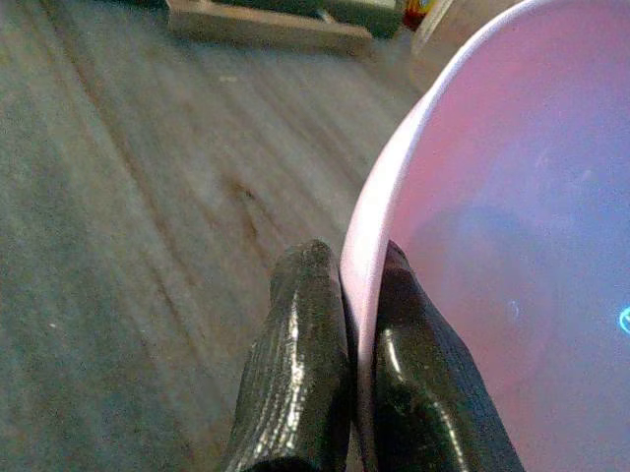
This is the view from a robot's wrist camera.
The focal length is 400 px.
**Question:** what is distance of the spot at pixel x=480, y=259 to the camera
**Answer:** 13.2 cm, roughly.

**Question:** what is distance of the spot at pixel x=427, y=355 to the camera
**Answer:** 5.9 cm, roughly.

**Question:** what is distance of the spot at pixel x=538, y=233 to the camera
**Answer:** 13.9 cm, roughly.

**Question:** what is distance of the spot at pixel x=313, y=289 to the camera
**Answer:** 6.8 cm, roughly.

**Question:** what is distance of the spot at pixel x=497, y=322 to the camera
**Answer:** 13.6 cm, roughly.

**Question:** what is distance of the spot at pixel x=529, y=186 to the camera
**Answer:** 13.4 cm, roughly.

